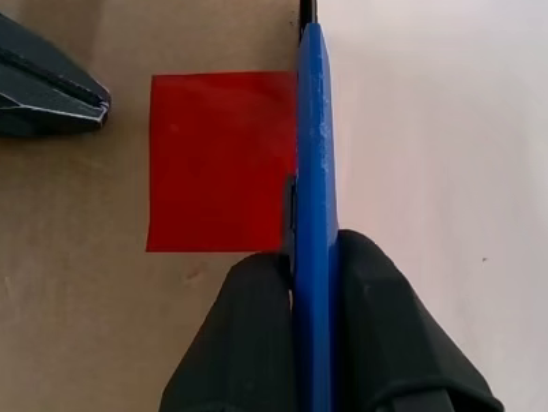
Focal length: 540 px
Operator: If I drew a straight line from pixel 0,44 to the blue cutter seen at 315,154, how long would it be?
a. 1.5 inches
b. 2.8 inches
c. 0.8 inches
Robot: b.
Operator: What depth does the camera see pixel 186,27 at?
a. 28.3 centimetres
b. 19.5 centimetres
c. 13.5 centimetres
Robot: c.
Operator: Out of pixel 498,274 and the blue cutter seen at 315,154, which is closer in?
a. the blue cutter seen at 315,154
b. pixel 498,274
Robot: a.
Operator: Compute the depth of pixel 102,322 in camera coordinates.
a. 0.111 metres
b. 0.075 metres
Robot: a.
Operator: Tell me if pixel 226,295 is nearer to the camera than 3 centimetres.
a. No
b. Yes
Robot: a.
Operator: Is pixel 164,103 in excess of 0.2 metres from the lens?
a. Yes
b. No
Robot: b.
